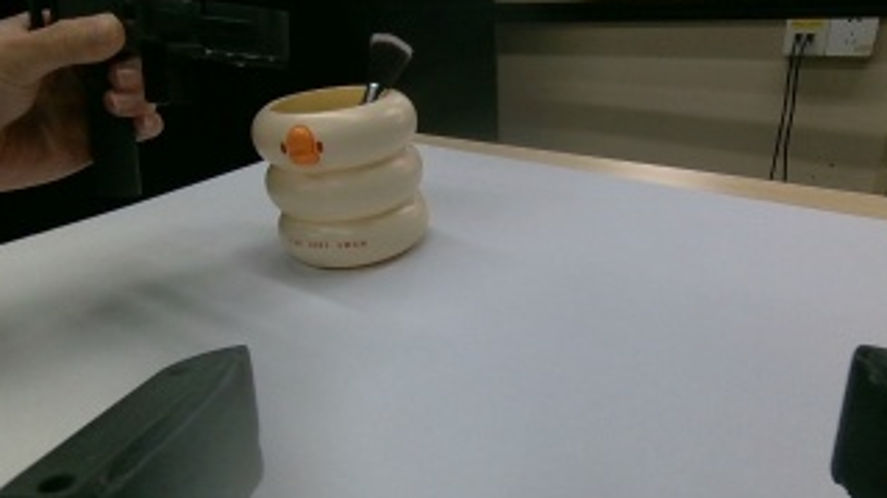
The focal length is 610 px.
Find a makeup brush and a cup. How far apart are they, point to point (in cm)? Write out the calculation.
Makeup brush: pixel (390, 51), depth: about 38.2 cm
Cup: pixel (329, 140), depth: about 34.4 cm
Offset in the image plane: about 7.4 cm
Depth offset = 38.2 - 34.4 = 3.8 cm
Distance = sqrt(offset in the image plane^2 + depth offset^2) = sqrt(7.4^2 + 3.8^2) = 8.3 cm
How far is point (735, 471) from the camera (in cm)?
22.0
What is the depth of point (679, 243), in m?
0.386
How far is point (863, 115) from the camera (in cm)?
129.9
